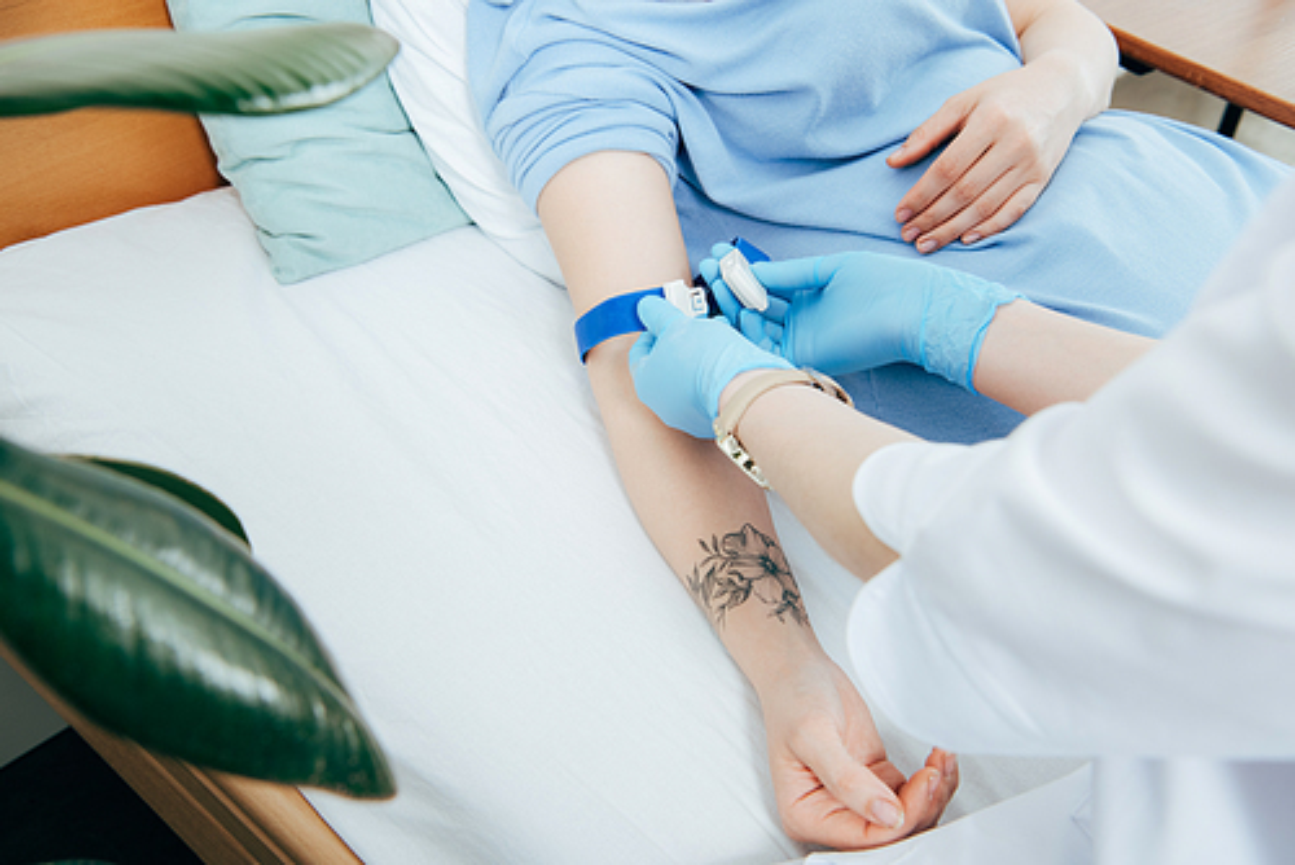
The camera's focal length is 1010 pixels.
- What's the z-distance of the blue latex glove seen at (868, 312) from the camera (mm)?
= 593
